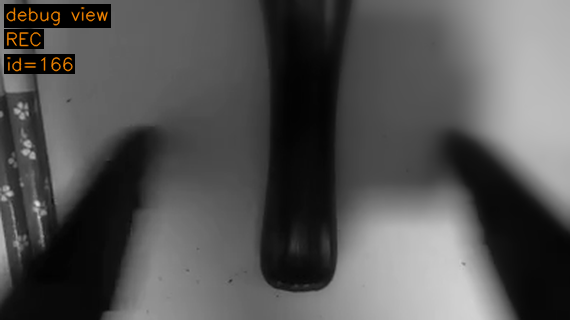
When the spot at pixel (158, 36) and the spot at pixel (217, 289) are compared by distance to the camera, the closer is the spot at pixel (158, 36).
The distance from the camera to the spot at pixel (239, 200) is 0.141 metres.
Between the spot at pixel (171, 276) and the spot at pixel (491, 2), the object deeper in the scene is the spot at pixel (171, 276).
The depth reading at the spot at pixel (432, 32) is 0.127 metres.
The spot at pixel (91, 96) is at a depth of 0.133 metres.
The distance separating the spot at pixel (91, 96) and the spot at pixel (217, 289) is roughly 0.070 metres.
